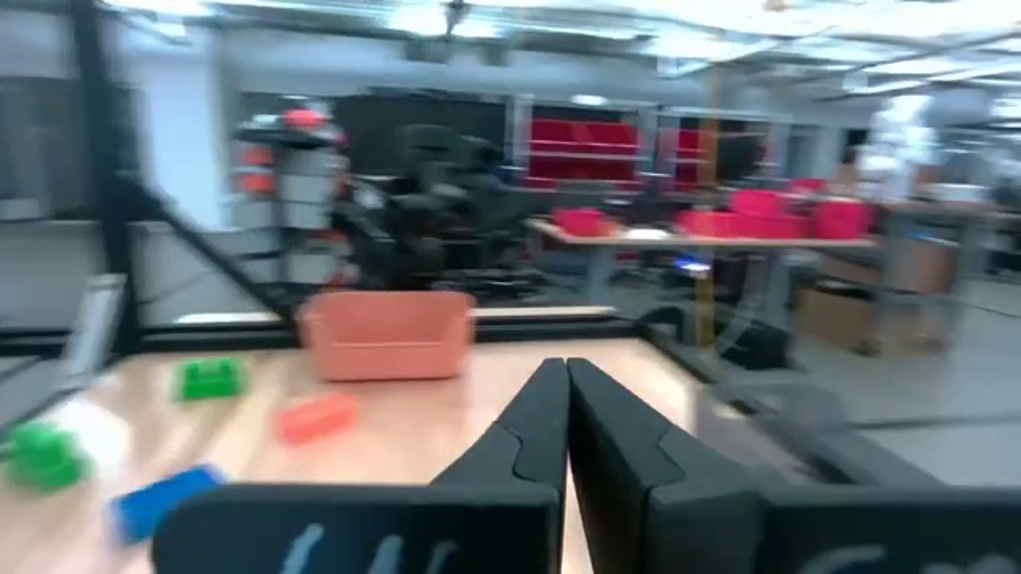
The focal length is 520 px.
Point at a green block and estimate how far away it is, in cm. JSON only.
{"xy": [211, 375], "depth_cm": 56.3}
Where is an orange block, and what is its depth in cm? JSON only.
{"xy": [316, 416], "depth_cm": 48.9}
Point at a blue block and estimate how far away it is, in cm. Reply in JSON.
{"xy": [139, 509], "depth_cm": 35.1}
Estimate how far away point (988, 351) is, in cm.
328.3
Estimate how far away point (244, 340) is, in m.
0.70
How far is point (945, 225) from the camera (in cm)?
313.2
